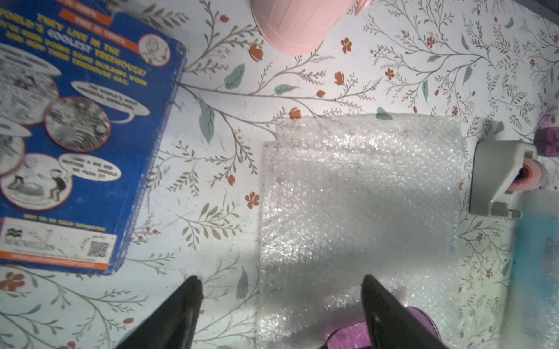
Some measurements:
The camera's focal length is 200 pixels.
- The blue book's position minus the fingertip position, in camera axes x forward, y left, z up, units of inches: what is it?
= (2.1, 6.1, 3.1)
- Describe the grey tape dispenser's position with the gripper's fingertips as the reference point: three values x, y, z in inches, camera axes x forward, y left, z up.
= (8.1, -13.3, 1.8)
